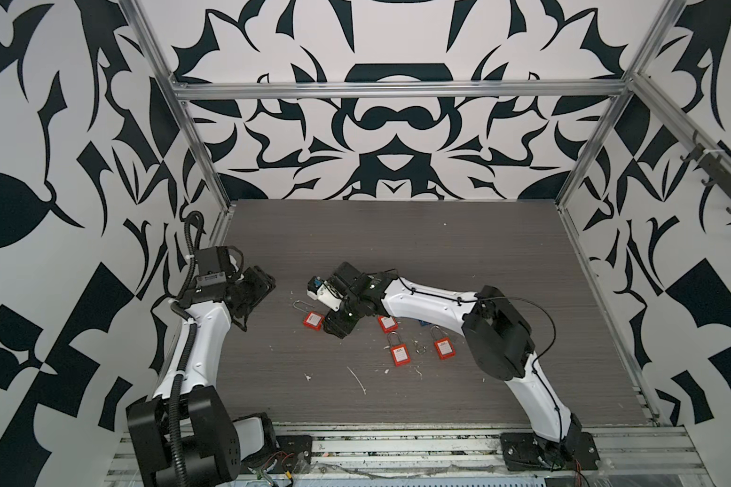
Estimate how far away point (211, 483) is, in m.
0.420
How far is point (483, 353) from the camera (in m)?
0.551
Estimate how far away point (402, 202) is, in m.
1.263
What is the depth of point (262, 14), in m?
0.831
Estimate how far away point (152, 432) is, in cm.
40.2
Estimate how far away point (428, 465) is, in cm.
74.4
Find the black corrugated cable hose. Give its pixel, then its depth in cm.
(177, 308), 60.1 cm
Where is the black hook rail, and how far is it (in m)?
(720, 172), 0.666 m
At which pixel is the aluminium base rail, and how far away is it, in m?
(557, 452), 0.651 m
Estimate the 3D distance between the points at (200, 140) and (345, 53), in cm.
52.3
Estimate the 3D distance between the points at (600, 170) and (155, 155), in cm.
126.7
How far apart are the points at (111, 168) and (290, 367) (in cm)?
59.7
